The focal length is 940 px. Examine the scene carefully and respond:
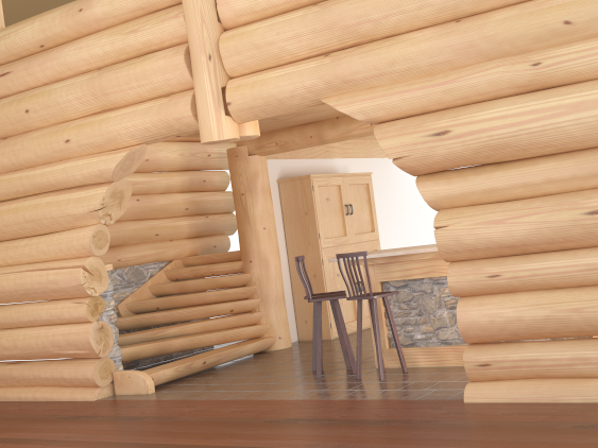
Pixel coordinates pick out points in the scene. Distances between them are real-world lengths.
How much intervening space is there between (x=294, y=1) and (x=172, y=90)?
1.69 metres

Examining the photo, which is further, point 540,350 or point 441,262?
point 441,262

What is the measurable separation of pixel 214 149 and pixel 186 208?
3.85 feet

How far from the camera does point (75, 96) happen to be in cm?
1037

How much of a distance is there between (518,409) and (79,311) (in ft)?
17.2

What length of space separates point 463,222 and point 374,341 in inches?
112

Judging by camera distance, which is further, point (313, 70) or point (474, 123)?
point (313, 70)

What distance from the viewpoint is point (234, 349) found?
12213mm

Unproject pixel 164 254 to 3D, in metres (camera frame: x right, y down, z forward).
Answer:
(-1.95, 0.44, 13.51)

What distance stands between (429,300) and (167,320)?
4.11 m

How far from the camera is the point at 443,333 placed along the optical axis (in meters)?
10.0

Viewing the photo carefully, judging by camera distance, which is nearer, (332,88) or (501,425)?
(501,425)

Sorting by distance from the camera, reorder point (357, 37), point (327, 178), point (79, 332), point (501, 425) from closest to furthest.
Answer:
point (501, 425), point (357, 37), point (79, 332), point (327, 178)

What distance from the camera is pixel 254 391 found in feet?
32.3

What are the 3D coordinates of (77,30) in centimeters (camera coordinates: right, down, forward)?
(-248, -217, 1042)

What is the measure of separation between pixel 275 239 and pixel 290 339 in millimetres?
1438

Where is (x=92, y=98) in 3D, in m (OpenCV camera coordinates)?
(-2.27, -1.39, 10.26)

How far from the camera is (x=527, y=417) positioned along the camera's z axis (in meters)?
7.13

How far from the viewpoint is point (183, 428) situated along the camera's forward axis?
8258mm

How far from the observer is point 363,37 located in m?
8.49

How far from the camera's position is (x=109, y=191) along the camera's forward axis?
1043 cm

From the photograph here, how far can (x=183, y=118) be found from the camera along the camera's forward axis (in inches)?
376

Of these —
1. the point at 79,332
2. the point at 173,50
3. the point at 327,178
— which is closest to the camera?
the point at 173,50
